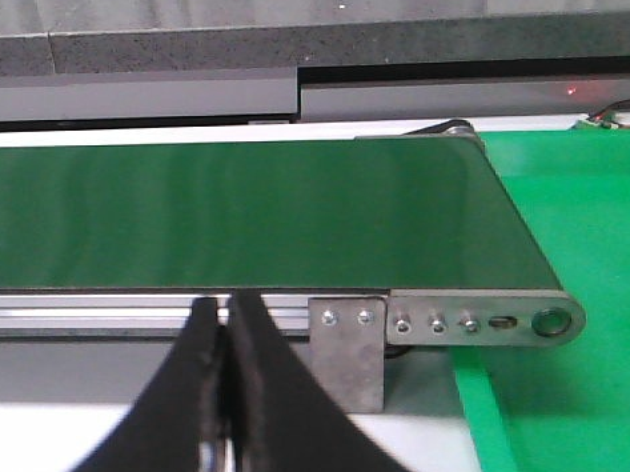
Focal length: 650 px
Prompt: What move in the plane at right angles to the fingers makes the tool tip face the green tray at pixel 558,416 head-on in centimetres?
Response: Right by 15.1 centimetres and down by 14.4 centimetres

Prompt: The green tray at pixel 558,416: how far in front of the fingers, along the direction the hand points in centimetres?
Response: 14.8 centimetres

